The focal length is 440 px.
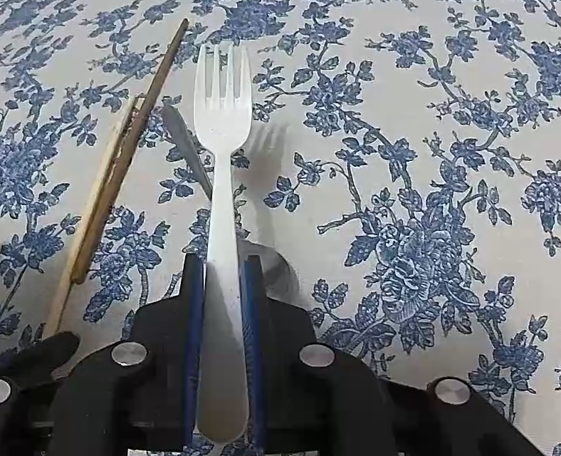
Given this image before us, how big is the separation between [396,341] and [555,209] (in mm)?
114

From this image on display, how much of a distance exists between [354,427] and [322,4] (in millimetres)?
305

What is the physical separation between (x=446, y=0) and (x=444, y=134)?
6.07 inches

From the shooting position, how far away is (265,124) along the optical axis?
0.774 ft

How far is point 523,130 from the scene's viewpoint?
8.98 inches

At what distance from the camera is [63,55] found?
0.28m

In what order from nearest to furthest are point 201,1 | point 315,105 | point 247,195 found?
1. point 247,195
2. point 315,105
3. point 201,1

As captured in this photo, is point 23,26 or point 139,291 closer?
point 139,291

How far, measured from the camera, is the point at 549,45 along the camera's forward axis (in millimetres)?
271

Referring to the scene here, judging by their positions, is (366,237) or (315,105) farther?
(315,105)

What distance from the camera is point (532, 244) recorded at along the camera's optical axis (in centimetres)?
19.1

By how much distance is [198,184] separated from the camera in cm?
21.6

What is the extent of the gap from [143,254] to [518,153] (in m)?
0.20

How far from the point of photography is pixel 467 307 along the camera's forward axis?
0.18 metres

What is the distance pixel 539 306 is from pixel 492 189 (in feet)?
0.21

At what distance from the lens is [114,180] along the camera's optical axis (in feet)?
0.72

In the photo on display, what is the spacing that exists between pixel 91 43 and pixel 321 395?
0.31 metres

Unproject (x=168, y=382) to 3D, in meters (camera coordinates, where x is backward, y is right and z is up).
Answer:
(-0.077, -0.020, -0.029)

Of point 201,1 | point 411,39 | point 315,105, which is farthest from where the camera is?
point 201,1

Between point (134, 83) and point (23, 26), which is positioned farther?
point (23, 26)

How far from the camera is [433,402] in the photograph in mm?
72

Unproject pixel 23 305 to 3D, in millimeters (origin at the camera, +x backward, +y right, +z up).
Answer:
(-181, -120, -41)

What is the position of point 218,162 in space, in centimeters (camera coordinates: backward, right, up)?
(-16.0, -2.3, 2.4)
